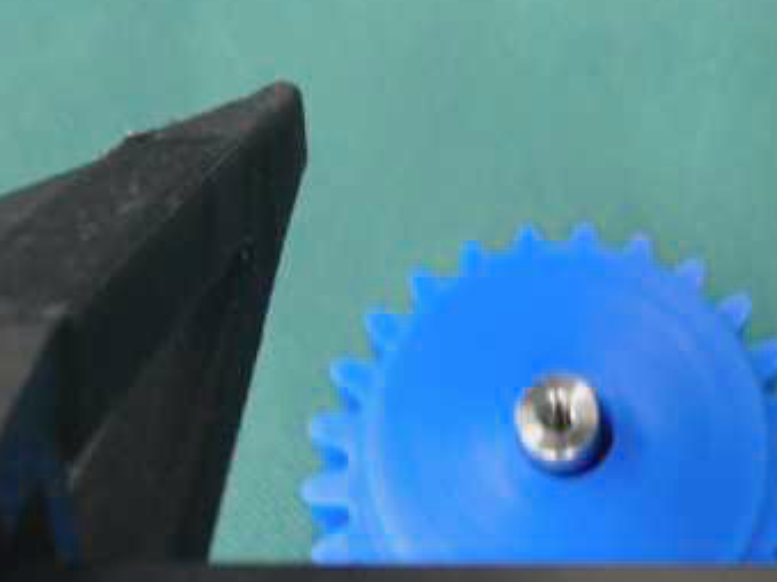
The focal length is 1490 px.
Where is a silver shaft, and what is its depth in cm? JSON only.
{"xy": [562, 420], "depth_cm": 20.7}
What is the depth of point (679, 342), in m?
0.22
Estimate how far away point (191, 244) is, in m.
0.12
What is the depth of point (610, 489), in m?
0.21
